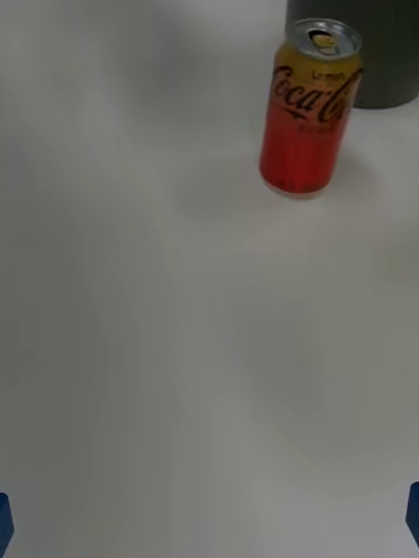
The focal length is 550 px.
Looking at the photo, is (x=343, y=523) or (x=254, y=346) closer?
(x=343, y=523)

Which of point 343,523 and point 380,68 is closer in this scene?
point 343,523

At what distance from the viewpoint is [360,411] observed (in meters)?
0.355

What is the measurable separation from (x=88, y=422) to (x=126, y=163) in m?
0.259

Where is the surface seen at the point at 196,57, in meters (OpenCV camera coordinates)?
(-0.015, -0.246, 0.644)

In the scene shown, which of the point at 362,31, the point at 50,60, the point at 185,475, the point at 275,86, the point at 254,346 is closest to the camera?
the point at 185,475

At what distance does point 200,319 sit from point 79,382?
9.7 centimetres

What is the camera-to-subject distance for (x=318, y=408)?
1.164 ft

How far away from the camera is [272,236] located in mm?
460

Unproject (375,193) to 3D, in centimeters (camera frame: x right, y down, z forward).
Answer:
(15.0, -7.6, 50.5)

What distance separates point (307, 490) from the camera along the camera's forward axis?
1.036ft

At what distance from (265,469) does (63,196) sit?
28.3cm

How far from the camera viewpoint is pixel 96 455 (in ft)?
1.044

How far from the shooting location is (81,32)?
2.152 feet

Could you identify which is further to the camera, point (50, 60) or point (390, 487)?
point (50, 60)

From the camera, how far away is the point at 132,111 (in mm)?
562

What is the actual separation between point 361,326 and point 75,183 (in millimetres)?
267

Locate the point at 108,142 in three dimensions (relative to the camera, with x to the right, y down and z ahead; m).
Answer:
(-0.093, -0.125, 0.524)

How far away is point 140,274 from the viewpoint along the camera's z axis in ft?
1.378

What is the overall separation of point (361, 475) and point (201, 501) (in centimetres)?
10.1

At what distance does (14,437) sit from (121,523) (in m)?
0.085

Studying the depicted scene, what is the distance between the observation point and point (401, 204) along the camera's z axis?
19.52 inches

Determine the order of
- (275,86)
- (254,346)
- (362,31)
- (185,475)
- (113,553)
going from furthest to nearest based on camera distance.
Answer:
(362,31), (275,86), (254,346), (185,475), (113,553)
